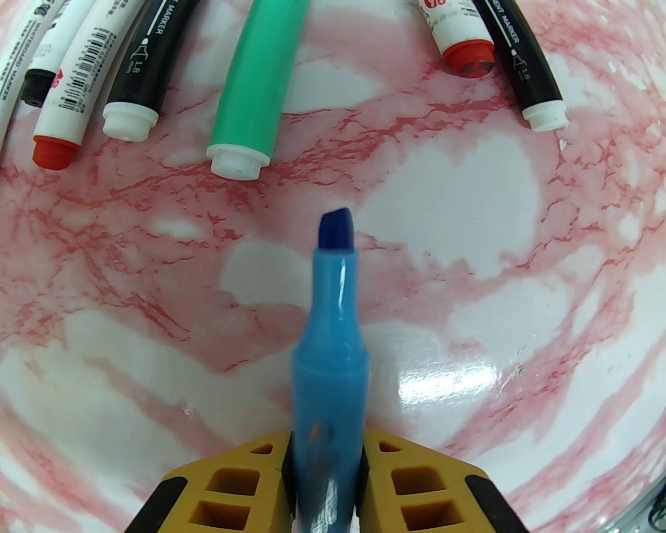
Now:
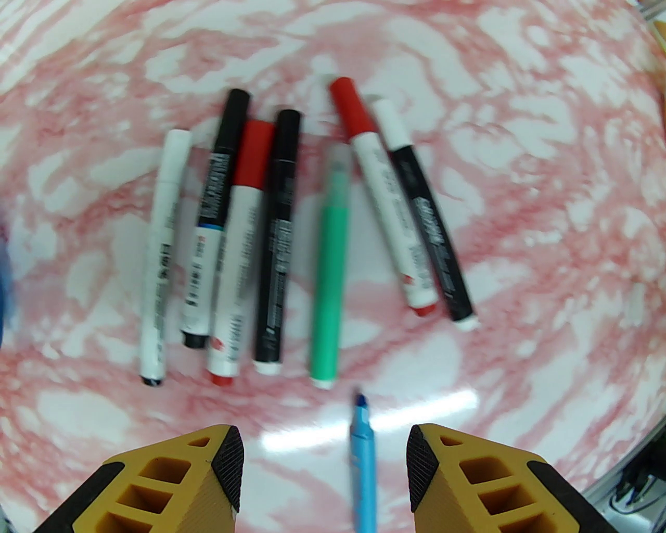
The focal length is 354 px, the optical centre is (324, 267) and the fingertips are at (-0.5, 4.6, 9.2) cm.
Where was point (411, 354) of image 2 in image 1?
[445, 155]
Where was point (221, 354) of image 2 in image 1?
[54, 94]
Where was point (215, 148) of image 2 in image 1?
out of view
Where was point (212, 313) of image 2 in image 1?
[73, 34]
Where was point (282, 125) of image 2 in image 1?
out of view
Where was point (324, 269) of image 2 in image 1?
out of view
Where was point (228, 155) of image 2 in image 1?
out of view
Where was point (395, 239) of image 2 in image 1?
out of view
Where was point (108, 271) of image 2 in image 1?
out of view
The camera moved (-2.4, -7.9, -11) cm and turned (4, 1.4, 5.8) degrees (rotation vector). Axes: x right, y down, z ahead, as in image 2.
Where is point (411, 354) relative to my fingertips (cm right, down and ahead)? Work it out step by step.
In image 1: (445, 155)
Lens distortion: small
With the camera's turn undone = (445, 155) rotated by (-4, -1.4, -5.8) degrees = (423, 172)
Parallax in y = 172 - 354 = -182 px
Pixels from centre = 172 - 267 = -95 px
Depth = (focal length * move down - pixels from centre * move ahead) / parallax = (354 * (-7.9) - (-95) * (-11)) / (-182) = (-2796.6 - 1045) / (-182) = -3841.6 / (-182) = 21.1 cm
Right of the camera ≈ 5.5 cm
Down from the camera ≈ 5.4 cm
From the fingertips = (right, down, depth) - fingertips = (5.5, 5.4, 21.1) - (-0.5, 4.6, 9.2) = (6.0, 0.8, 11.9) cm
Is that point where the fingertips would close? no
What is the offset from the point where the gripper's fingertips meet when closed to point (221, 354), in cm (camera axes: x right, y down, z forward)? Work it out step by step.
In image 1: (54, 94)
Lens distortion: too large to triangulate
Depth by eye ≈ 17.3 cm
Right of the camera ≈ -5.3 cm
Down from the camera ≈ 4.5 cm
From the fingertips = (right, down, depth) - fingertips = (-5.3, 4.5, 17.3) - (-0.5, 4.6, 9.2) = (-4.8, -0.1, 8.1) cm
Is that point where the fingertips would close? no
